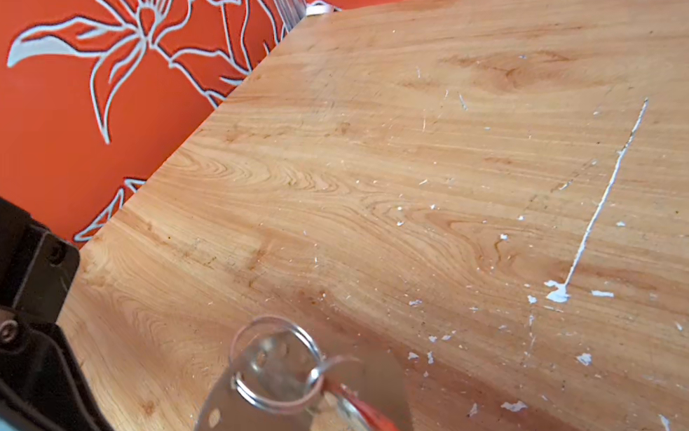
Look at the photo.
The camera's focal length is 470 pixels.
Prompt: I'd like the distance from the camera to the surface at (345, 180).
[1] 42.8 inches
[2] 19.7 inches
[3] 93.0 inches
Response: 2

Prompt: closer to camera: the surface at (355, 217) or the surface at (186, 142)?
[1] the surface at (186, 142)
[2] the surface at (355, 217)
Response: 2

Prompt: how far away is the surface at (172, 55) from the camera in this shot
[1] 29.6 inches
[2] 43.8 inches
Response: 1

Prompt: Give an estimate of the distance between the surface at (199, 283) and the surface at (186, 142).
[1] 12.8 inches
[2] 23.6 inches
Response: 1

